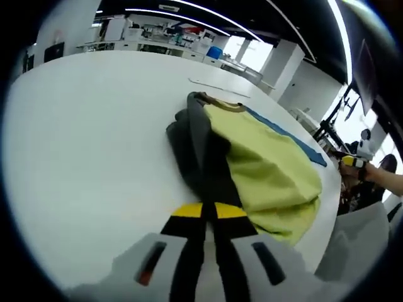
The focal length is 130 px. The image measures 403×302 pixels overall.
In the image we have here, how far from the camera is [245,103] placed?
1.501 feet

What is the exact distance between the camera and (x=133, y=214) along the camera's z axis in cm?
9.4

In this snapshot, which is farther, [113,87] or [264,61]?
[264,61]

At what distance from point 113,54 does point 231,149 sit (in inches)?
32.98

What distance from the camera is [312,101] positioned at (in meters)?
3.43

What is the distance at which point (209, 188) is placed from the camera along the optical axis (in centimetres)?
13.5

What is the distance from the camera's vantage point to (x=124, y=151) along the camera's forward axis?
5.36 inches

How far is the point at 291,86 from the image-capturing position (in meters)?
4.02

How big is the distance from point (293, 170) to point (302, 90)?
5.36 meters

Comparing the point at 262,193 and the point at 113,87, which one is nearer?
the point at 262,193

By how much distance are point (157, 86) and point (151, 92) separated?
0.04 m

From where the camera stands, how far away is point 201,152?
137 millimetres

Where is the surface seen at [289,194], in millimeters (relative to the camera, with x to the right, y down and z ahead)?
(103, 60, 138)

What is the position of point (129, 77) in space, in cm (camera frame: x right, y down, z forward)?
(-21.7, -19.4, 28.6)

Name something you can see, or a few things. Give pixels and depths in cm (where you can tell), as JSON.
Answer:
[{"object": "garment", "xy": [251, 163], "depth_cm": 15.7}, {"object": "wide white table", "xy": [76, 138]}, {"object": "blue template", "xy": [300, 143]}]

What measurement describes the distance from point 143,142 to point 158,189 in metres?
0.07

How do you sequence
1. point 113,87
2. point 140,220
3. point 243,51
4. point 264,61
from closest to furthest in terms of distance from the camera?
point 140,220, point 113,87, point 264,61, point 243,51

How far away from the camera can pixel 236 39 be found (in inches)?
207.28
